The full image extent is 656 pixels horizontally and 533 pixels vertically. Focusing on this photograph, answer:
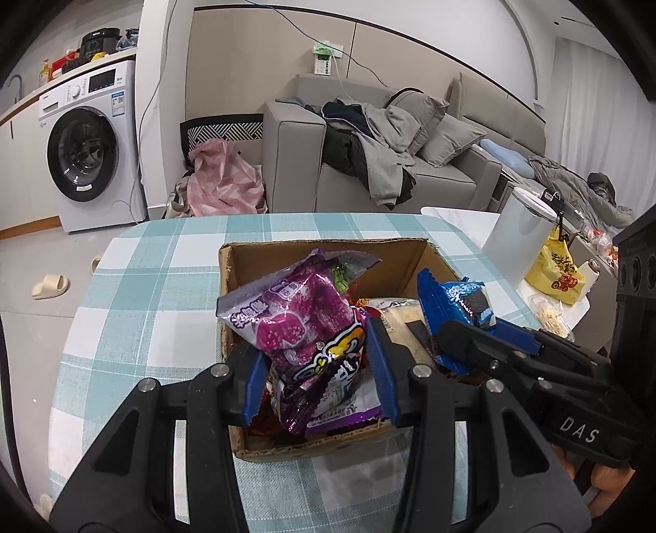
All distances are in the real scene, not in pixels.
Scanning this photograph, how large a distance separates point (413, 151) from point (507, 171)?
88.8 cm

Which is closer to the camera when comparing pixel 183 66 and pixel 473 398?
pixel 473 398

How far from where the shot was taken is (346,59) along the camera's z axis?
1517 millimetres

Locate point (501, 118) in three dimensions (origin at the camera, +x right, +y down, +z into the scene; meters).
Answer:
(2.023, -1.553, 1.969)

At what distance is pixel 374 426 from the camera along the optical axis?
0.411 feet

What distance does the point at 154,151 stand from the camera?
1115mm

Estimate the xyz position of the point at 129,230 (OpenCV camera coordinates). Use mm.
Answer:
(-407, -56, 421)

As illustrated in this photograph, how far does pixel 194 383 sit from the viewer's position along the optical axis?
67 mm

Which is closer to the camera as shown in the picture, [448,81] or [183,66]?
[183,66]

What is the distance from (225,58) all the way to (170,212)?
1199 millimetres

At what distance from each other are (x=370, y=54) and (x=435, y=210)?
5.025 ft

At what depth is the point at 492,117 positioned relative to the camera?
193.8cm

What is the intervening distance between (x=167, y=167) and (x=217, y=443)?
64.90 inches

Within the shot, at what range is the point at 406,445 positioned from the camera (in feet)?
0.67

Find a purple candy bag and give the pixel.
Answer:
(295,324)

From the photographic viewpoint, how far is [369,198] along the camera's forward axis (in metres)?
1.40

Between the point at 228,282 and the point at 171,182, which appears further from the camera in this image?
the point at 171,182

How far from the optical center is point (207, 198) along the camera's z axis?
1432 millimetres
